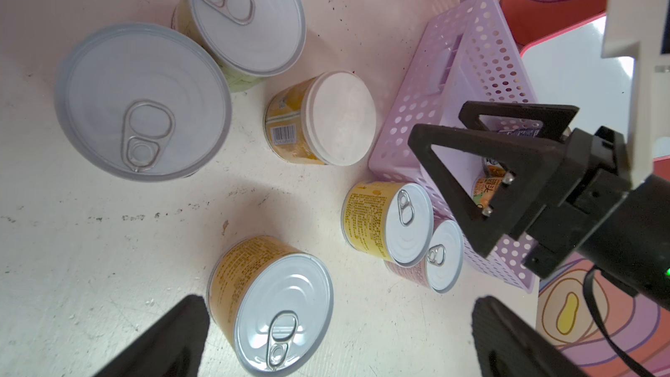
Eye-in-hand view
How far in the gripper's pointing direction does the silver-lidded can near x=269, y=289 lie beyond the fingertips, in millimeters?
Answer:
Along the gripper's pointing direction, the silver-lidded can near x=269, y=289 lies ahead of the fingertips by 63 millimeters.
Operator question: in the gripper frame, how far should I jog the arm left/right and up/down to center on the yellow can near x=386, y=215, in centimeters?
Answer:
The in-plane displacement from the gripper axis to the yellow can near x=386, y=215 amounts to 4.3 centimeters to the right and 7.1 centimeters down.
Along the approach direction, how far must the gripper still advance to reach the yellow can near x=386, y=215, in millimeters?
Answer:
The fingertips would draw level with the yellow can near x=386, y=215 after a forward move of 137 millimeters.
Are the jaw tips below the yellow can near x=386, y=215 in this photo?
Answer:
Yes.
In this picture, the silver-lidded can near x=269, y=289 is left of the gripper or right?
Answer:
With respect to the fingers, the silver-lidded can near x=269, y=289 is located on the left.
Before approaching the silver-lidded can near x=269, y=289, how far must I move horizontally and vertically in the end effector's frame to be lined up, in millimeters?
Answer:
Aligning the claw with the silver-lidded can near x=269, y=289 in the gripper frame takes 45 millimeters to the left and 67 millimeters down.
